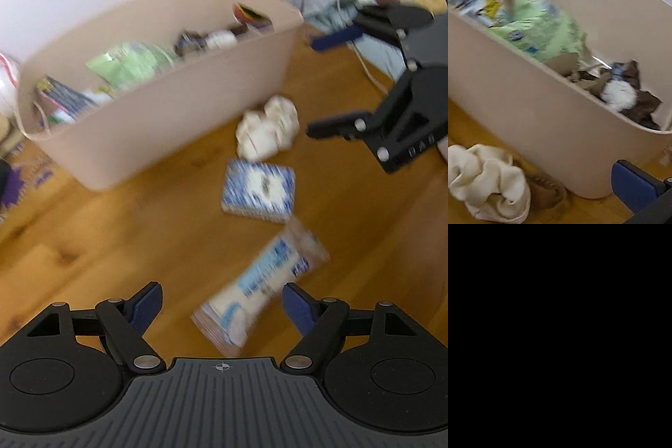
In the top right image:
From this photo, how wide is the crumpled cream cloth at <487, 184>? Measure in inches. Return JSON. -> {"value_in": 3.1}
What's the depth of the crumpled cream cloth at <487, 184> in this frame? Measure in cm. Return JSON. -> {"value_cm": 19.9}
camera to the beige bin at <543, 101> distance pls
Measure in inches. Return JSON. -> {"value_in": 7.6}
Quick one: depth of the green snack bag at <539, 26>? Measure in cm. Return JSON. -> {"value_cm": 27.6}
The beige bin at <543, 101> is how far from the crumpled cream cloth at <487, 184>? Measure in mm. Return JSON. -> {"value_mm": 70}
